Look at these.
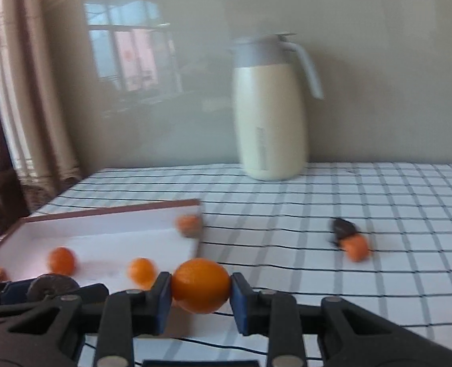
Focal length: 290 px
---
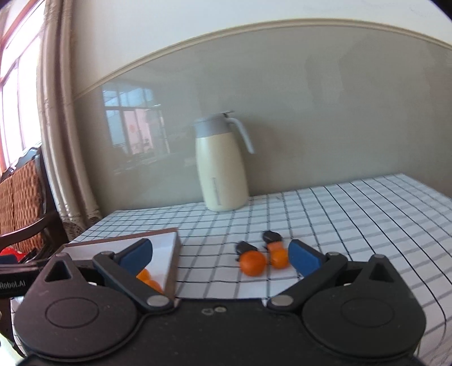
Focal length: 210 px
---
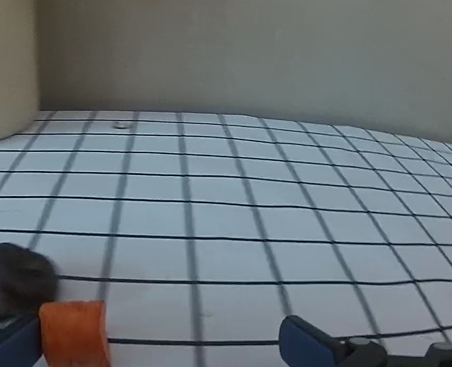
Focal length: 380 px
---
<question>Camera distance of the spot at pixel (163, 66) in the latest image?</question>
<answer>42.4 cm.</answer>
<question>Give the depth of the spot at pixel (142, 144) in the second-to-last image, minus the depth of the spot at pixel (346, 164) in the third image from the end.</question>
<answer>12.6 cm.</answer>
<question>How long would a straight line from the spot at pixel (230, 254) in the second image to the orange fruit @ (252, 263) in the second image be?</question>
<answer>9.3 cm.</answer>
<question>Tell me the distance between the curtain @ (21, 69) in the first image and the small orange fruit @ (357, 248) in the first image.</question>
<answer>87.2 cm.</answer>
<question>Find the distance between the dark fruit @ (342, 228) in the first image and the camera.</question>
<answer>33.9 cm.</answer>
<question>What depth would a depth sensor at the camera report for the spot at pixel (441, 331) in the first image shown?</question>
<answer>19.5 cm.</answer>
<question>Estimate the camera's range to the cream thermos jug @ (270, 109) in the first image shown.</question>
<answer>50.9 cm.</answer>
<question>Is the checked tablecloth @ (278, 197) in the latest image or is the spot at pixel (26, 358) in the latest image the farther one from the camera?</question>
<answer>The checked tablecloth @ (278, 197) in the latest image.</answer>
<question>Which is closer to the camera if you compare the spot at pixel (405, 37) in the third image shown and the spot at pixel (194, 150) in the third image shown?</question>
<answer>The spot at pixel (194, 150) in the third image shown.</answer>
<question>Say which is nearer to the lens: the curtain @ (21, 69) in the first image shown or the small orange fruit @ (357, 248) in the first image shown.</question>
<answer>The small orange fruit.</answer>
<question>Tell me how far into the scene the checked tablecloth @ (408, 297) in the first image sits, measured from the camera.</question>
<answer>24.6 cm.</answer>
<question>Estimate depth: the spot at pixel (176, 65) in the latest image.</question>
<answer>42.5 cm.</answer>
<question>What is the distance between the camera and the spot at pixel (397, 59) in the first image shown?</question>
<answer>50.1 cm.</answer>
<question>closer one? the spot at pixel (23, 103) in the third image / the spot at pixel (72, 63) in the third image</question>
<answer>The spot at pixel (23, 103) in the third image.</answer>
